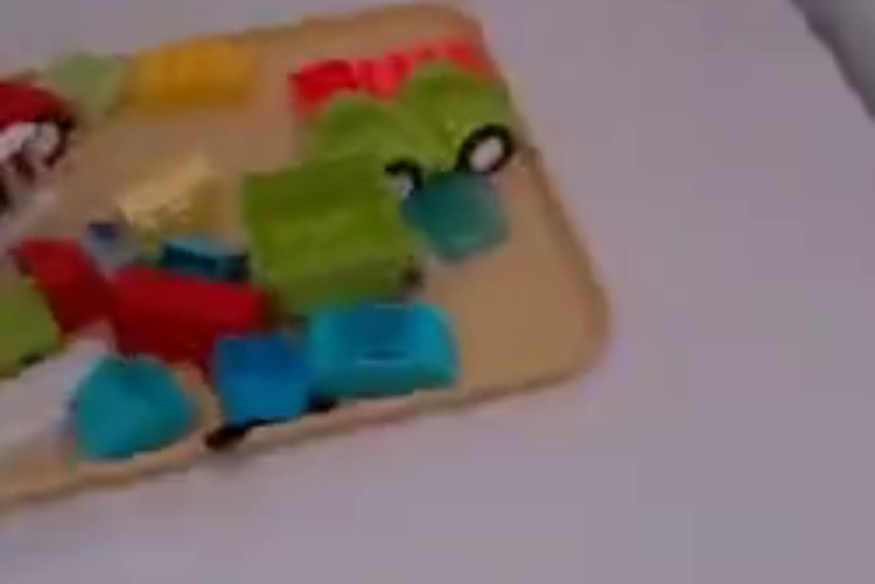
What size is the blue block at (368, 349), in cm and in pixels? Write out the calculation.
Real size ≈ 5.7 cm
Edges: (309, 349), (453, 349)
Apparent size = 453 - 309 = 144 px
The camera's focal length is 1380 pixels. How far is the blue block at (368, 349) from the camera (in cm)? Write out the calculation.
Distance from the camera = focal length * real size / apparent size = 1380 * 5.7 / 144 = 54.6 cm
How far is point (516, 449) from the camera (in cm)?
54.1
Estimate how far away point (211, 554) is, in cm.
51.0
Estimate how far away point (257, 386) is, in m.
0.531
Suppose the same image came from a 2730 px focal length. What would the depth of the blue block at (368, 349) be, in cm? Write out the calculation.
Distance from the camera = focal length * real size / apparent size = 2730 * 5.7 / 144 = 108.1 cm
